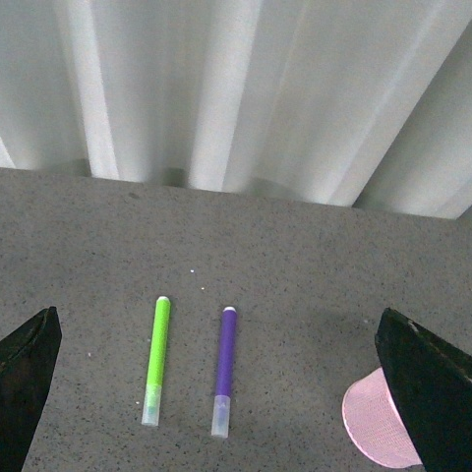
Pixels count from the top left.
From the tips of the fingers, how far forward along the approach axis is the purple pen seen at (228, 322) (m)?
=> Estimated 0.25 m.
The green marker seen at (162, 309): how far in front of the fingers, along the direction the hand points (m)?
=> The green marker: 0.26 m.
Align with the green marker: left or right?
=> Left!
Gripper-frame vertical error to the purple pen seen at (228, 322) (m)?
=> Shift 0.22 m down.
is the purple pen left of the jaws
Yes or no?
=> no
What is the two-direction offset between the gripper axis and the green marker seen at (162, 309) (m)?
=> You'd move 0.03 m left and 0.21 m down.
